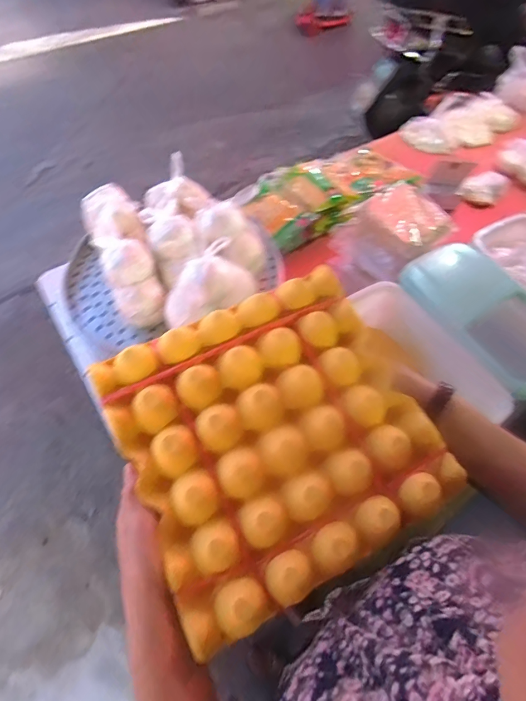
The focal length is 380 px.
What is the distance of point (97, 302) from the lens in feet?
3.100

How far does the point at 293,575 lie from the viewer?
0.332 meters

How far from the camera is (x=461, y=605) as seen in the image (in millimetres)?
268

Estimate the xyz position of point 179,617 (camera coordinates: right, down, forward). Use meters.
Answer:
(-0.071, 0.225, 0.325)

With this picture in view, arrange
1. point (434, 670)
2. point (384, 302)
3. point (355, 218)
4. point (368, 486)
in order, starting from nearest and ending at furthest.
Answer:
point (434, 670) < point (368, 486) < point (384, 302) < point (355, 218)

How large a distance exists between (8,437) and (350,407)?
1659 millimetres

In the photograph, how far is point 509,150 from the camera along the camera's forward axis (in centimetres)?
139.8

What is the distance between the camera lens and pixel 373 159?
1312 millimetres

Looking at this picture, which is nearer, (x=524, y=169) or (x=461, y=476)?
(x=461, y=476)

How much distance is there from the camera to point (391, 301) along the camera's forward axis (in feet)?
2.743

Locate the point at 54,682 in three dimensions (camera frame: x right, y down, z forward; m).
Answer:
(-0.650, 1.038, 1.199)

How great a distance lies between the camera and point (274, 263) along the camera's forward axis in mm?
1004

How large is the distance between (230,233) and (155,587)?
2.434 feet

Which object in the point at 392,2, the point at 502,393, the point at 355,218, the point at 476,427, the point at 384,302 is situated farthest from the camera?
the point at 392,2

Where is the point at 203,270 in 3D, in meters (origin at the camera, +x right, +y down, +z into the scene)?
(-0.118, -0.157, 0.754)

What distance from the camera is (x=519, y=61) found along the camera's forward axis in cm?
166.2

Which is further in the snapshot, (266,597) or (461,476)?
(461,476)

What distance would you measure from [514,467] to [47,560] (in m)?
1.549

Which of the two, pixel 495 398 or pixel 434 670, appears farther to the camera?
pixel 495 398

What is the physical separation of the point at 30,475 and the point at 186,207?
1.244 m

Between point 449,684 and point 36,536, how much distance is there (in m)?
1.597

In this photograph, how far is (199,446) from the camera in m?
0.386

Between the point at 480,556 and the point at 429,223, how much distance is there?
2.576ft
